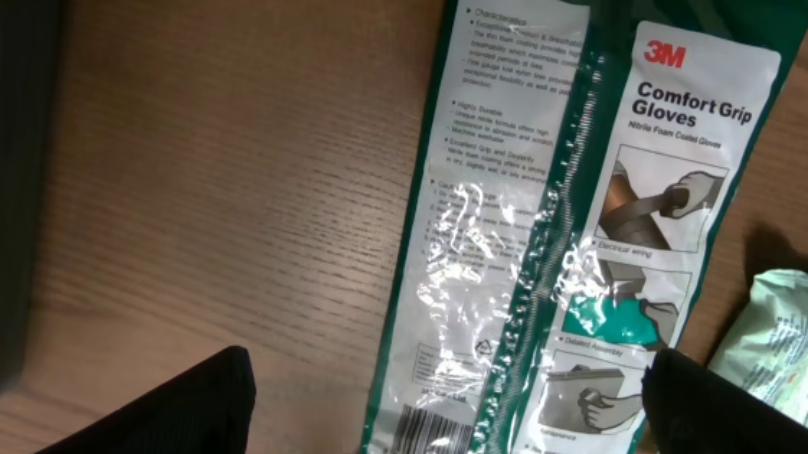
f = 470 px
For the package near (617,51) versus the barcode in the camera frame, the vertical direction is up.
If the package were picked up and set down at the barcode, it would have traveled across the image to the left.
